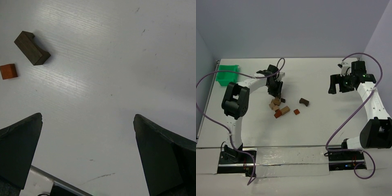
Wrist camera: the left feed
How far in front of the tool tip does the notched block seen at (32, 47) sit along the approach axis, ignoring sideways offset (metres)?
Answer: 0.177 metres
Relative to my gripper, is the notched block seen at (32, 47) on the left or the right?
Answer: Left
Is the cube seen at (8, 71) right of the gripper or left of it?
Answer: Left
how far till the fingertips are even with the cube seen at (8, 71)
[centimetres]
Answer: 17.5 centimetres
